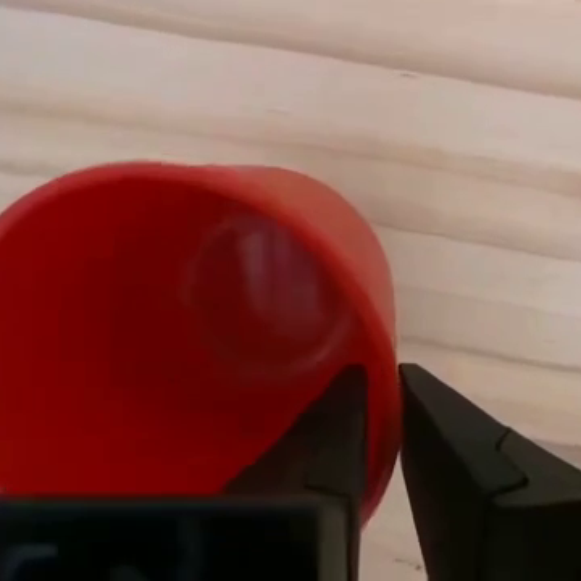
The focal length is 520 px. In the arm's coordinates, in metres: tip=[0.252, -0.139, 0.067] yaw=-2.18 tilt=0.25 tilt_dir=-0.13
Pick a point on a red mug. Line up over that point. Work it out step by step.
Red mug: pixel (171, 296)
Where the gripper would land: (394, 319)
Gap right in the image ~ -0.068 m
Gap up in the image ~ 0.011 m
Image right, in the arm's axes = (cos(yaw), sin(yaw)) = (cos(-2.18), sin(-2.18)) = (-0.572, -0.820)
Image up, in the arm's axes = (-sin(yaw), cos(yaw)) = (0.820, -0.572)
Move = gap right * image right + gap up * image up = -0.068 * (-0.572, -0.820) + 0.011 * (0.820, -0.572) = (0.048, 0.049) m
New position = tip + move = (0.252, -0.139) + (0.048, 0.049) = (0.300, -0.090) m
Distance to move = sqrt(0.048**2 + 0.049**2) = 0.069 m
Already lined up (within 0.02 m)? 0.069 >= 0.02, so no
